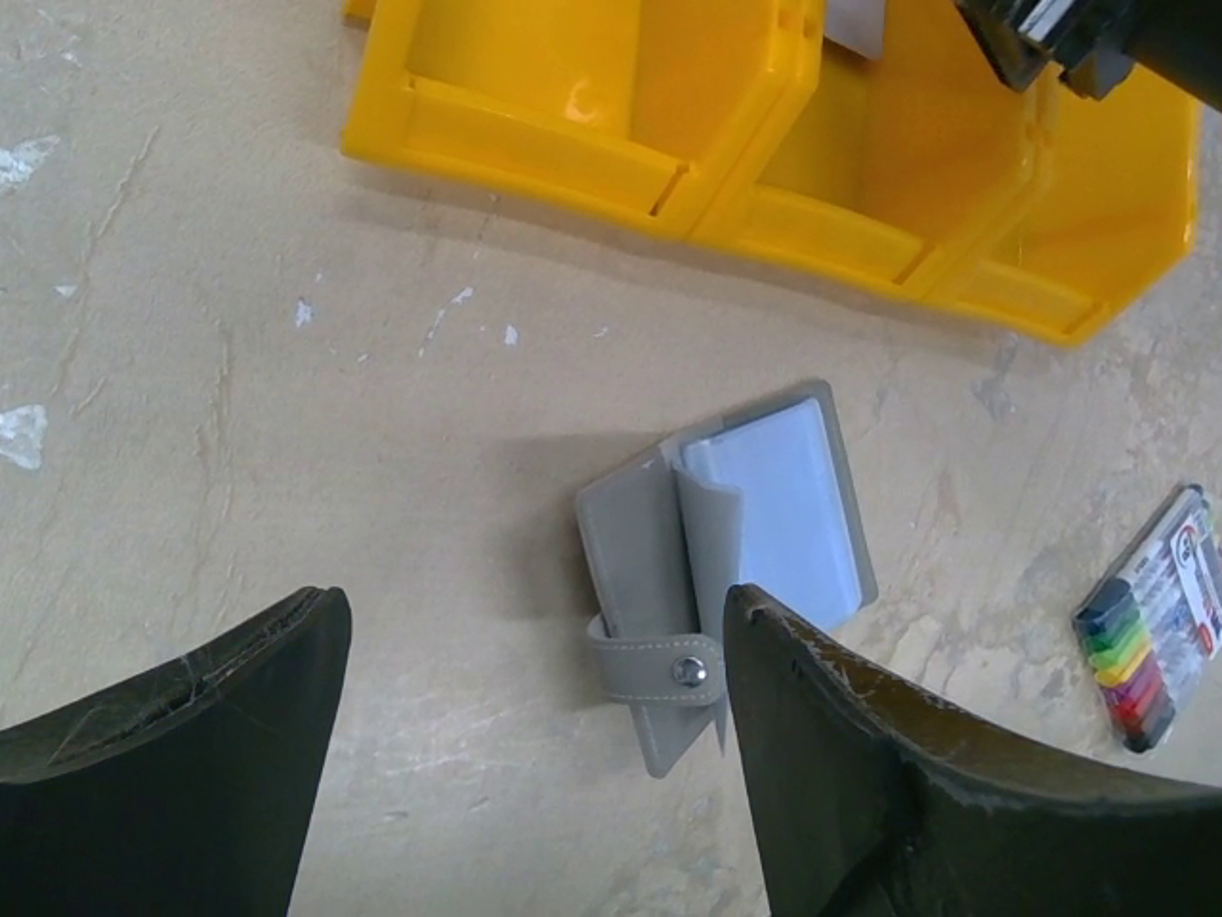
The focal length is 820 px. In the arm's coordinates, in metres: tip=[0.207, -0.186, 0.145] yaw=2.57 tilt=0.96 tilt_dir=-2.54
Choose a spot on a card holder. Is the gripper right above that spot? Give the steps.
Card holder: at (722, 511)
Spot straight below the gripper: (351, 552)
Error right in the picture ≈ 0.116 m
Error up in the picture ≈ 0.013 m
Picture right, in the arm's axes = (cos(yaw), sin(yaw)) = (cos(2.57), sin(2.57)) = (-0.841, 0.541)
Picture up, in the arm's axes = (-sin(yaw), cos(yaw)) = (-0.541, -0.841)
Move = error right × picture right + error up × picture up = 0.116 × (-0.841, 0.541) + 0.013 × (-0.541, -0.841) = (-0.105, 0.052) m
New position = tip + move = (0.207, -0.186) + (-0.105, 0.052) = (0.102, -0.134) m
Distance to move = √((-0.105)² + 0.052²) = 0.117 m
Lined up (within 0.02 m)? 0.117 ≥ 0.02, so no
